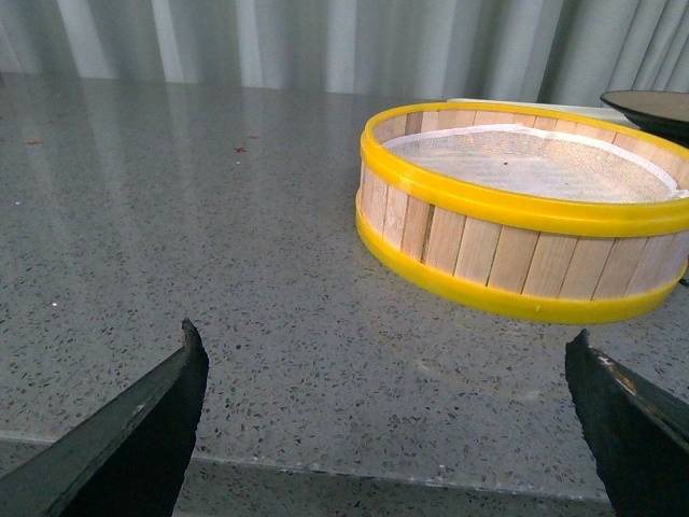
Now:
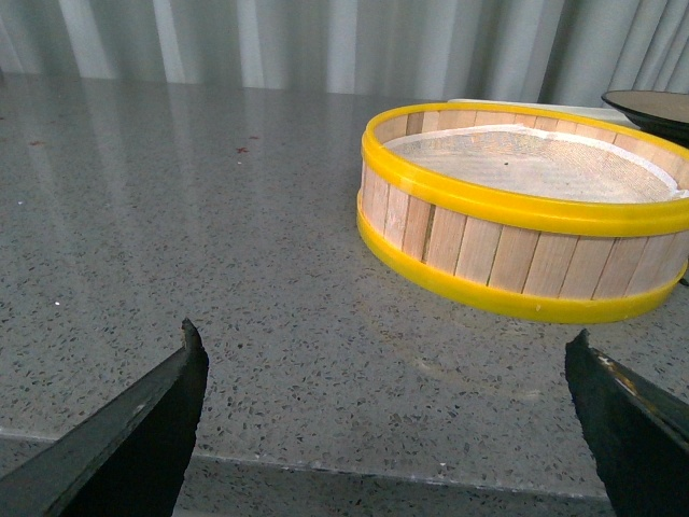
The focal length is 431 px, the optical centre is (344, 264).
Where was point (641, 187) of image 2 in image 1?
[640, 187]
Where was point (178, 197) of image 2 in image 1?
[176, 197]
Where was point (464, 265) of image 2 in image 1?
[463, 265]
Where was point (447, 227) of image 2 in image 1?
[446, 227]
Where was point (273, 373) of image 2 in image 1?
[272, 374]
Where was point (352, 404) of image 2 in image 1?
[351, 405]
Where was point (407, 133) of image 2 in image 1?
[406, 132]
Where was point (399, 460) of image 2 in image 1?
[398, 462]
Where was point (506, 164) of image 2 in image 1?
[505, 163]
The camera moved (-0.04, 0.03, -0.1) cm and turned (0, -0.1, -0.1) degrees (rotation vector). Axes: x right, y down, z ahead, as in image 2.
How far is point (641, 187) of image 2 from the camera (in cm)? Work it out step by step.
Same point in image 1: (640, 187)
Lens distortion: small
With the camera's turn undone = (640, 187) rotated by (0, 0.1, 0.1) degrees = (641, 187)
Parallax in x = 641 - 641 = 0 px, too small to triangulate
Depth by eye ≈ 31.4 cm
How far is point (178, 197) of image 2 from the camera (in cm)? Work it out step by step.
Same point in image 1: (176, 197)
Lens distortion: small
With the camera's turn undone = (176, 197) rotated by (0, 0.1, 0.1) degrees = (177, 197)
Parallax in x = 177 - 178 = -1 px, too small to triangulate
Depth by eye ≈ 34.8 cm
